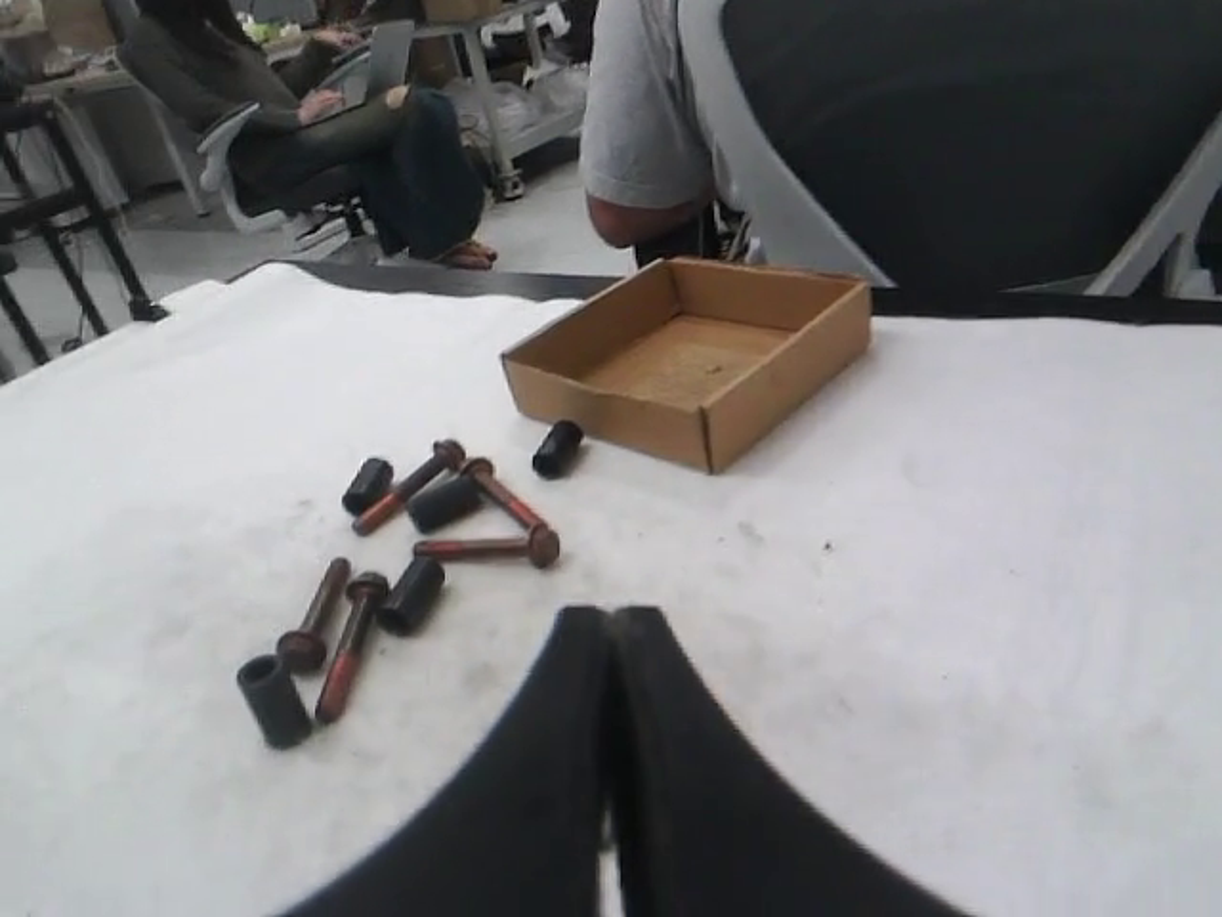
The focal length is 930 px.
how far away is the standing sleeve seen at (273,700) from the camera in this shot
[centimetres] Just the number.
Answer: 34.9
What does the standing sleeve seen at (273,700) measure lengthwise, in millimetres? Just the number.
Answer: 36
